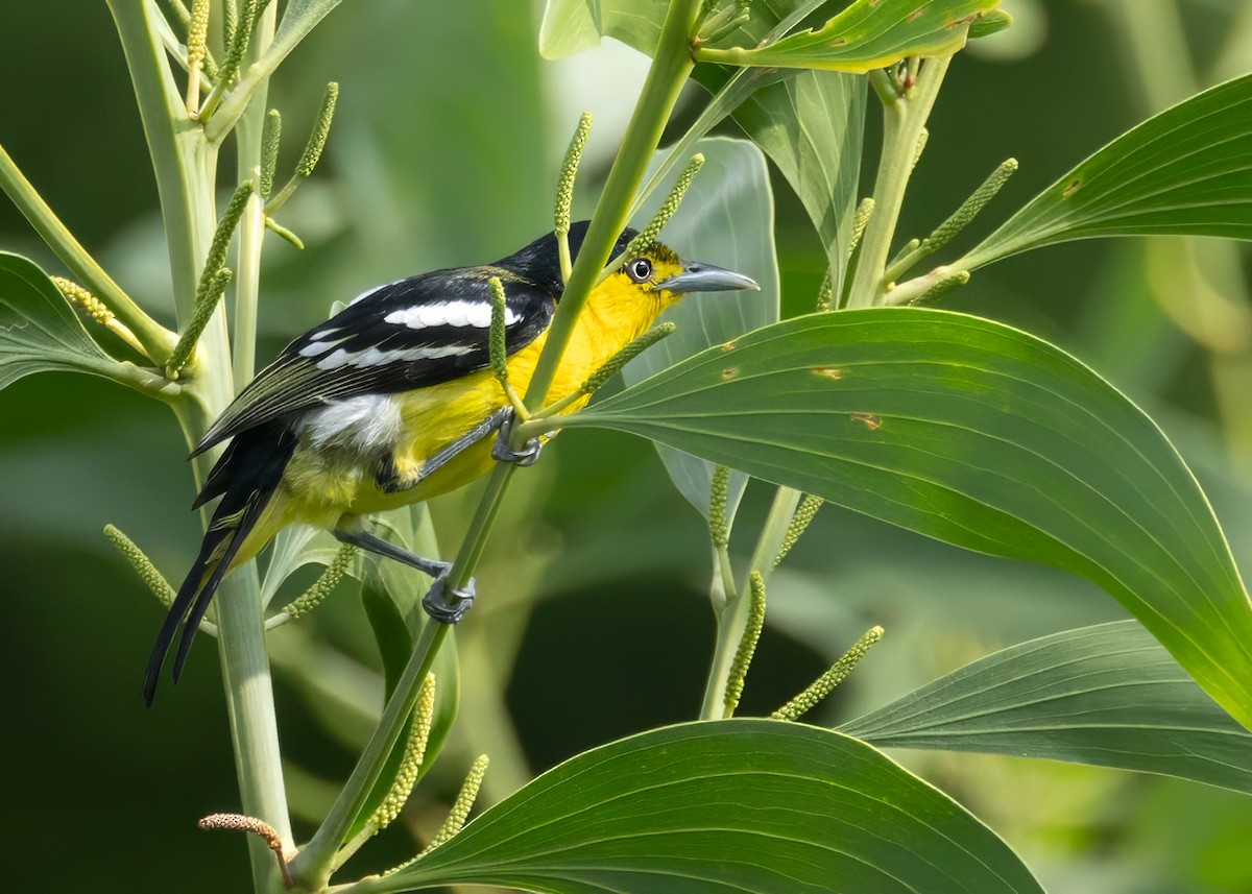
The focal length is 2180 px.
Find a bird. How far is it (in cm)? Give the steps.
Pixel: (403, 406)
Edges: (148, 661), (664, 245)
Apparent size = sqrt((664 - 148)^2 + (661 - 245)^2) = 663 px
Actual size: about 11.6 cm
Distance from the camera = focal length * actual size / apparent size = 2180 * 11.6 / 663 = 38.1 cm
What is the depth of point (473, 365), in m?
0.383
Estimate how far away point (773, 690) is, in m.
0.490
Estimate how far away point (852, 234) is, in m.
0.303
